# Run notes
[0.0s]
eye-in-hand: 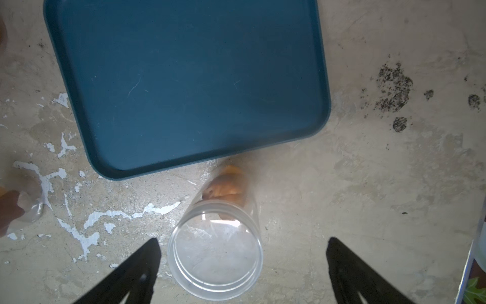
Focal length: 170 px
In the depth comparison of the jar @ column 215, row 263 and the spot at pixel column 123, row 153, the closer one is the jar @ column 215, row 263.
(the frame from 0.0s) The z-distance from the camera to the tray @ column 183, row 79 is 8 in.
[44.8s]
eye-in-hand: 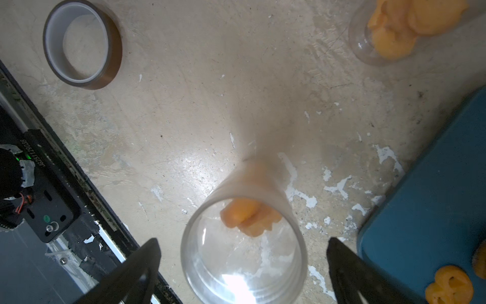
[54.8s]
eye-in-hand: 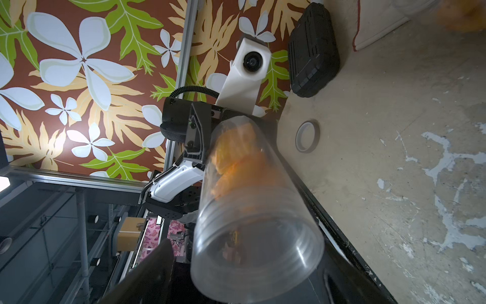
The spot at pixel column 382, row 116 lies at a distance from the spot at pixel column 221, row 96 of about 12 in.
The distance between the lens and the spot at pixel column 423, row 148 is 10 in.
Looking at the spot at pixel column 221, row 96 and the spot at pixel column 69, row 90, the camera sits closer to the spot at pixel column 221, row 96.
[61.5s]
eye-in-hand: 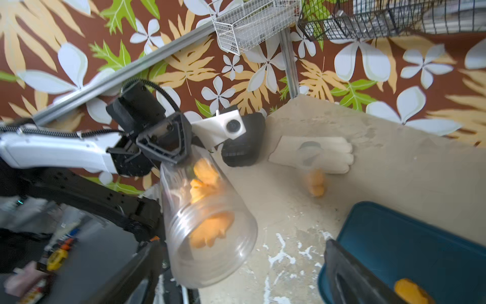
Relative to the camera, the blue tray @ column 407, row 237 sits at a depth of 13 in.
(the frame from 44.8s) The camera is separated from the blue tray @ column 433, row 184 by 7 in.
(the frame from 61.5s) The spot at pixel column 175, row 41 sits 22 in from the camera.
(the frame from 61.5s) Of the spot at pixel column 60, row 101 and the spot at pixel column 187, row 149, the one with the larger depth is the spot at pixel column 60, row 101.
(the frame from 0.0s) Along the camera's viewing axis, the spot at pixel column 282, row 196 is 9 in out.
